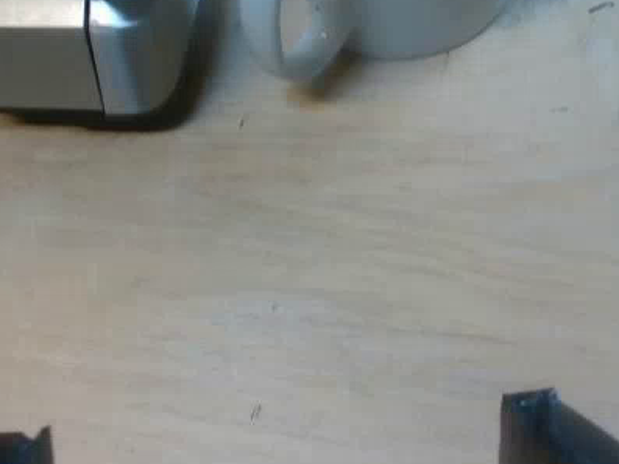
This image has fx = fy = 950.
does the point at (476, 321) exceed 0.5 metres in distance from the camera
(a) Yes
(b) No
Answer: (b)
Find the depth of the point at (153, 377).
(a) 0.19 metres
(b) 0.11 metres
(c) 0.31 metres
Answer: (c)
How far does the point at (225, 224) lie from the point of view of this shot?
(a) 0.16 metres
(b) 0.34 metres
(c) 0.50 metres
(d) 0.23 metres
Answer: (b)
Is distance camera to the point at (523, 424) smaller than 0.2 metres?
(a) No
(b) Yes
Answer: (b)
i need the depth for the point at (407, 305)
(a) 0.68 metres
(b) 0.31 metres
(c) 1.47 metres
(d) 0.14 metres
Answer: (b)
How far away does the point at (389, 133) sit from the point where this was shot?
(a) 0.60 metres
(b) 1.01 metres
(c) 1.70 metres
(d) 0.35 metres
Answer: (d)
